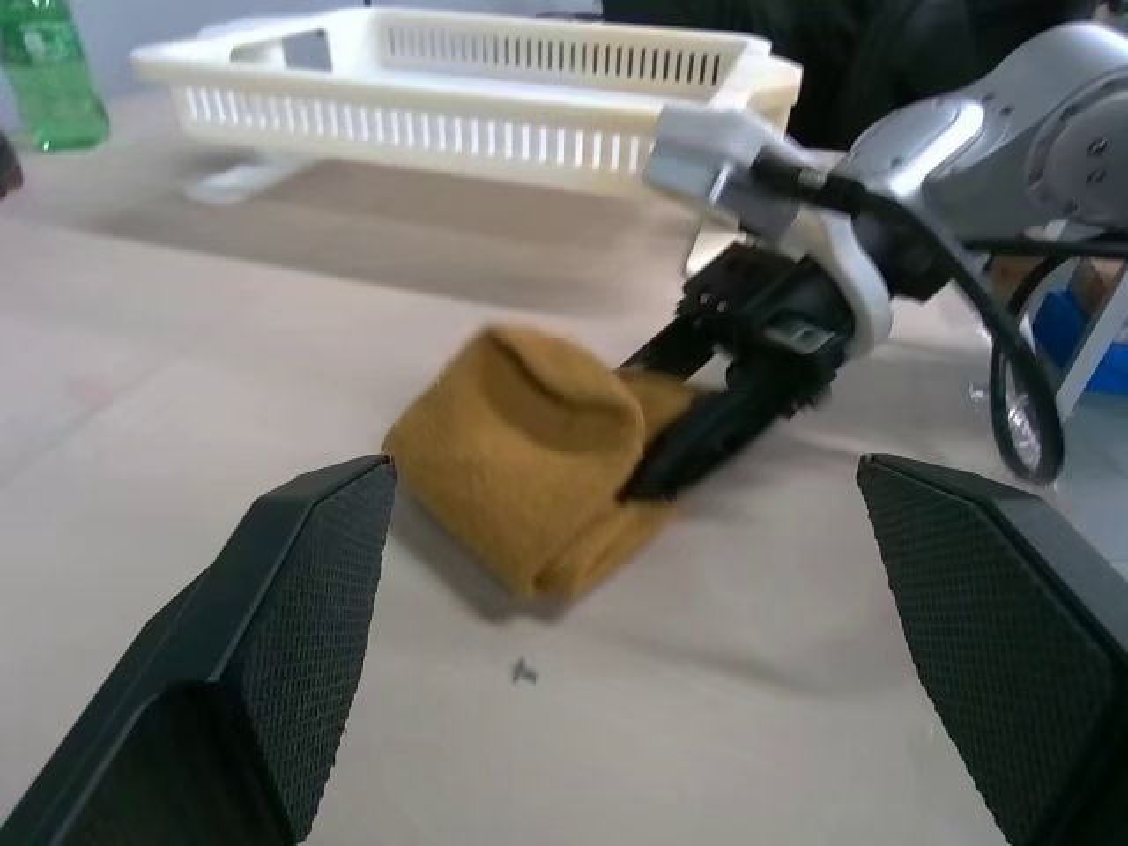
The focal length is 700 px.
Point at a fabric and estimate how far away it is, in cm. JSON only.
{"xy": [519, 448], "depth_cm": 22.7}
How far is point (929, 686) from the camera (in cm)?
8.5
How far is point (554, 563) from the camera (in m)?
0.21
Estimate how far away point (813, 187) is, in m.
0.21
